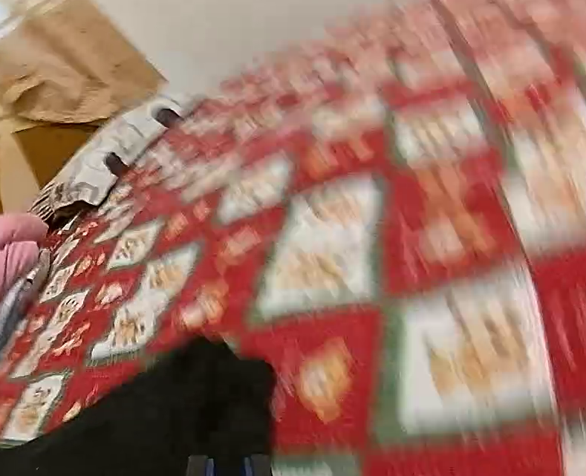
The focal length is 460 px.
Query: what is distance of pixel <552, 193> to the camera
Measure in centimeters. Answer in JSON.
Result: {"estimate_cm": 24.9}
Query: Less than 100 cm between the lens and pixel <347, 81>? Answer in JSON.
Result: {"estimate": true}
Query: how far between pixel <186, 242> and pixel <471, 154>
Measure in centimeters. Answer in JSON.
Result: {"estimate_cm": 29.4}
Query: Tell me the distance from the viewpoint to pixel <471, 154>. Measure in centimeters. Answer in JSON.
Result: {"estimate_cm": 32.9}
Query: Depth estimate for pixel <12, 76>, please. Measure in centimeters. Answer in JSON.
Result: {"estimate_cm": 122.9}
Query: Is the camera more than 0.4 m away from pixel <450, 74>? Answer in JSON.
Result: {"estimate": true}
